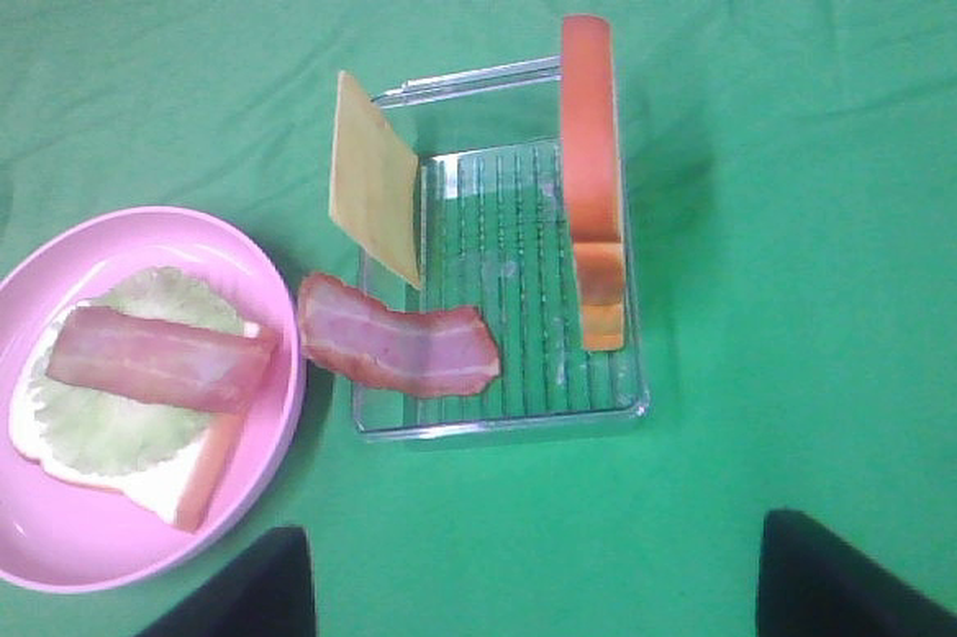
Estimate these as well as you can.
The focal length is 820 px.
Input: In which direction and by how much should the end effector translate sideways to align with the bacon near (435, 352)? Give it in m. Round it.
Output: It comes to 0.04 m to the left.
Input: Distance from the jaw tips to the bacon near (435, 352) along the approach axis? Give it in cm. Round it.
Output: That'd be 30 cm.
